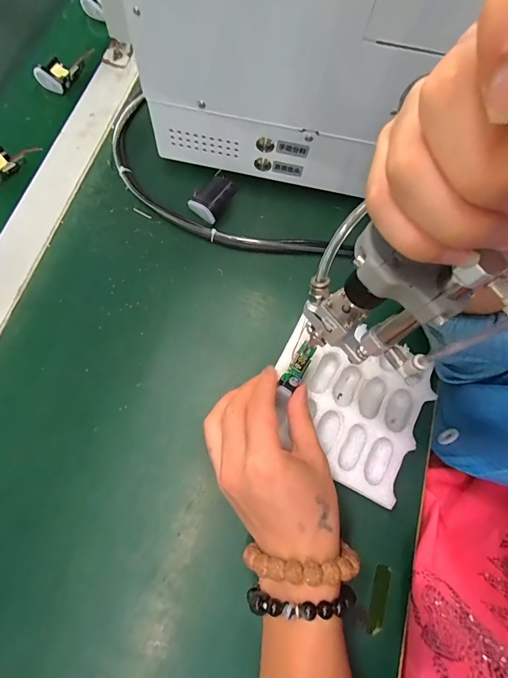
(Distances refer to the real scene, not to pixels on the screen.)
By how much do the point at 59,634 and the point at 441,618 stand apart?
263mm

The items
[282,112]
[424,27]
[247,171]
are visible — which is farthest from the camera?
[247,171]

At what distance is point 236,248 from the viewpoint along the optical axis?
1.231 feet

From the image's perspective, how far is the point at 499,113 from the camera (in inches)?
3.56

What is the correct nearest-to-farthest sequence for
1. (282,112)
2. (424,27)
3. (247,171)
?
(424,27) → (282,112) → (247,171)

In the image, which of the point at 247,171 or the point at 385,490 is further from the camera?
the point at 247,171

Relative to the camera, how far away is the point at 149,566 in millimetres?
292

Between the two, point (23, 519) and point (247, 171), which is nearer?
point (23, 519)

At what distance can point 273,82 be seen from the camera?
0.943ft

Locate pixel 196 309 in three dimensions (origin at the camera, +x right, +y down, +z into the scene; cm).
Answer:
(-5.6, -2.9, 35.4)

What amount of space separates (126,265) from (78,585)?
275 millimetres

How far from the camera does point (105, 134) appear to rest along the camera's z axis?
1.330 feet

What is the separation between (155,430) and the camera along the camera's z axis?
1.056ft

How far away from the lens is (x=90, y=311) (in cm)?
34.7

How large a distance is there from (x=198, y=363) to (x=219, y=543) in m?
0.15

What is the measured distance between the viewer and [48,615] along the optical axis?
0.912ft

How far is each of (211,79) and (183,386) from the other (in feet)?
0.84

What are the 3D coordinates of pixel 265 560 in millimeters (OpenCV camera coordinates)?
(7, 144, 248)

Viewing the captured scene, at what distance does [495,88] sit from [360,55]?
0.22 metres

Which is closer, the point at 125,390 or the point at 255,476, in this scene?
the point at 255,476

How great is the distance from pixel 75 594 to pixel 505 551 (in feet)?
1.03

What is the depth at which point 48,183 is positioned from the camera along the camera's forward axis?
1.230 feet

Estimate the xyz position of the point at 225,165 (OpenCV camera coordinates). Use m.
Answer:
(-0.030, -0.181, 0.382)
